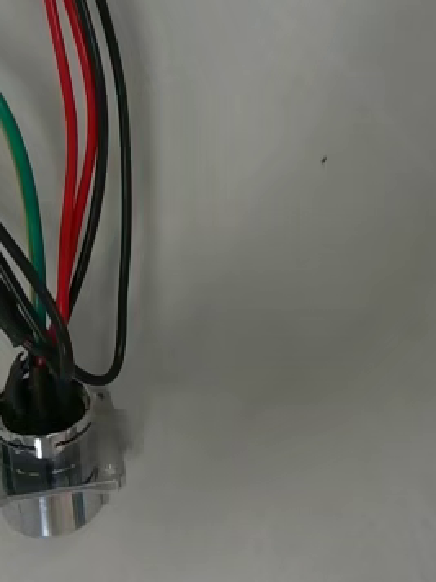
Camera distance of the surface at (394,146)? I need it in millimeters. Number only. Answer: 151
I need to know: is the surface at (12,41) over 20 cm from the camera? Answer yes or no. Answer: No.
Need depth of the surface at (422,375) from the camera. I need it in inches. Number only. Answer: 6.3
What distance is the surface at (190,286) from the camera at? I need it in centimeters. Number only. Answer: 15.5
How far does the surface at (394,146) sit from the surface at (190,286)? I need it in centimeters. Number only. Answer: 5.8
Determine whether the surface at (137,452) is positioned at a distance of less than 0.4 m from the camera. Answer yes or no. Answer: Yes.
